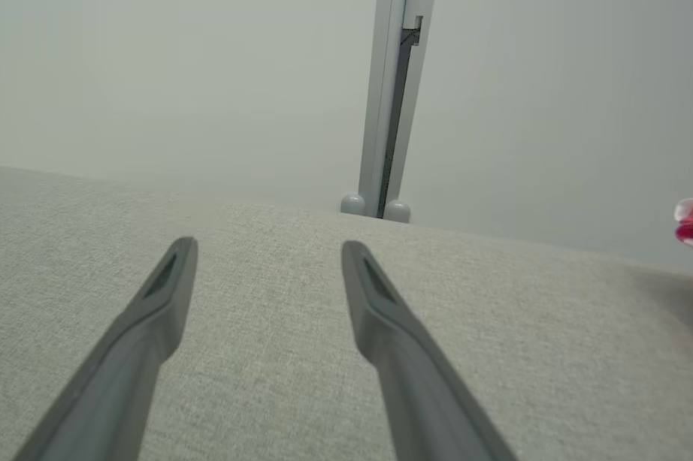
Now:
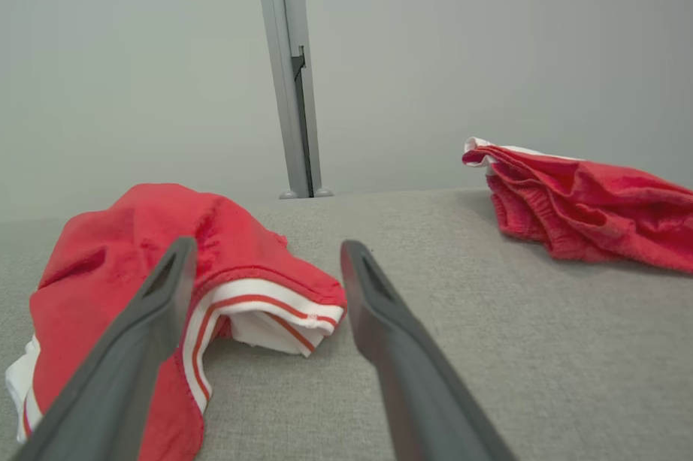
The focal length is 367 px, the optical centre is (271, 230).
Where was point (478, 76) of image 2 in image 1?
[648, 99]
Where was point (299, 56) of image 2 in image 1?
[413, 29]
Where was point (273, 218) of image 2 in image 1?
hidden
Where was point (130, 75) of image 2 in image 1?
[197, 20]
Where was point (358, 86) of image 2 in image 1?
[481, 82]
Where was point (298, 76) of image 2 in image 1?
[404, 54]
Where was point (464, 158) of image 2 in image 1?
[682, 230]
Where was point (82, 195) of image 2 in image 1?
[120, 151]
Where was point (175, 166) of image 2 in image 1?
[229, 138]
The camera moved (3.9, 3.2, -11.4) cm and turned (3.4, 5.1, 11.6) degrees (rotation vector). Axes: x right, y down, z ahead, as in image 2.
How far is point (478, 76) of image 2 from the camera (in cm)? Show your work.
In image 1: (648, 99)
Lens distortion: too large to triangulate
Depth: about 55.7 cm
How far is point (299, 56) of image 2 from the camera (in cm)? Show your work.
In image 1: (413, 29)
Lens distortion: small
Without the rotation = (413, 29) rotated by (-3.4, -5.1, -11.6) degrees = (335, 41)
Shift in x = 335 - 299 = 36 px
Pixels from centre = 335 - 271 = 64 px
Depth = (focal length * move right - pixels from centre * move ahead) / shift = (367 * 3.9 - 64 * (-11.4)) / 36 = (1431.3 - (-729.6)) / 36 = 2160.9 / 36 = 60.0 cm
